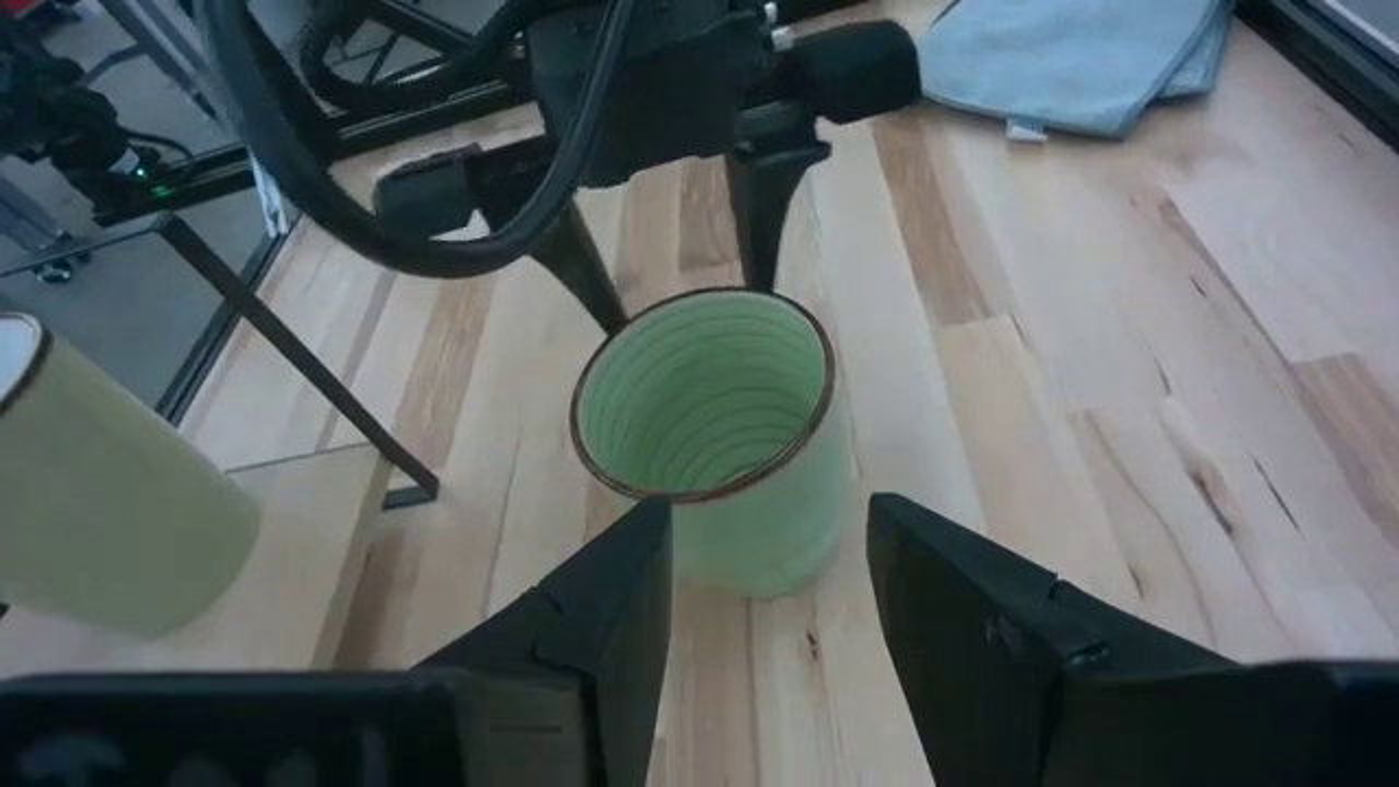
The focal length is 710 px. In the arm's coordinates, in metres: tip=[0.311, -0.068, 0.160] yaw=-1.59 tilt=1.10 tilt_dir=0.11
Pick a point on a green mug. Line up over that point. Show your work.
Green mug: at (713, 438)
Spot straight below the gripper: below the picture
Gap right in the picture ≈ -0.039 m
Gap up in the picture ≈ 0.127 m
Picture right, in the arm's axes = (cos(yaw), sin(yaw)) = (cos(-1.59), sin(-1.59)) = (-0.019, -1.000)
Picture up, in the arm's axes = (-sin(yaw), cos(yaw)) = (1.000, -0.019)
Move = gap right × picture right + gap up × picture up = -0.039 × (-0.019, -1.000) + 0.127 × (1.000, -0.019) = (0.128, 0.037) m
Goal = tip + move = (0.311, -0.068) + (0.128, 0.037) = (0.439, -0.031) m
Length of the move = √(0.128² + 0.037²) = 0.133 m
Already lined up (within 0.02 m)? 0.133 ≥ 0.02, so no
